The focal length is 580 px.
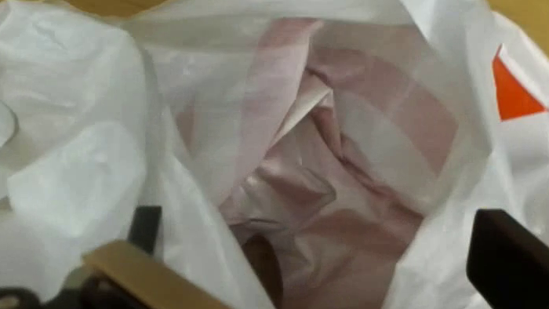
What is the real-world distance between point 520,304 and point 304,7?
0.14m

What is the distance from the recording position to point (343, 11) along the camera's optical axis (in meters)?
0.24

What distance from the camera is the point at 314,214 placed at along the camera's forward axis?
314 mm

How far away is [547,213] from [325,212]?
10.3cm

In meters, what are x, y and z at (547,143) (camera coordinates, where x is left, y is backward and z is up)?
(-0.121, -0.273, 0.005)

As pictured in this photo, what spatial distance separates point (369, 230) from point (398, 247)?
0.02 metres

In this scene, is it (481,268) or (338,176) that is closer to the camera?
(481,268)

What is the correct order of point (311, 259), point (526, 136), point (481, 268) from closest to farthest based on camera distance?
1. point (481, 268)
2. point (526, 136)
3. point (311, 259)

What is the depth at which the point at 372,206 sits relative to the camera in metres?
0.31

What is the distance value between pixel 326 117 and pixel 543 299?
0.555ft

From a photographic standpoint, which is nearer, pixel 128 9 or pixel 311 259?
pixel 128 9

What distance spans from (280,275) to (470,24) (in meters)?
0.16

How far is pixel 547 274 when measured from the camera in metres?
0.14

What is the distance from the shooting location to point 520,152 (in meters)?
0.27

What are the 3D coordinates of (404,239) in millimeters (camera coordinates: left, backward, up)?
(-69, -319, -46)

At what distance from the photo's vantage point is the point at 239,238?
1.019 ft

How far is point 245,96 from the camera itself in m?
0.27

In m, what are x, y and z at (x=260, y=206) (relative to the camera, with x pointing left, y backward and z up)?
(0.008, -0.306, -0.028)

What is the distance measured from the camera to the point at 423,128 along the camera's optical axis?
288 millimetres

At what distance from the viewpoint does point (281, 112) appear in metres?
0.27

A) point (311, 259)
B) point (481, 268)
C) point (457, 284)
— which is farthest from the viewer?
point (311, 259)

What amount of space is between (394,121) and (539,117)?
6.2cm

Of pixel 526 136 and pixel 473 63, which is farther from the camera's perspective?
pixel 526 136
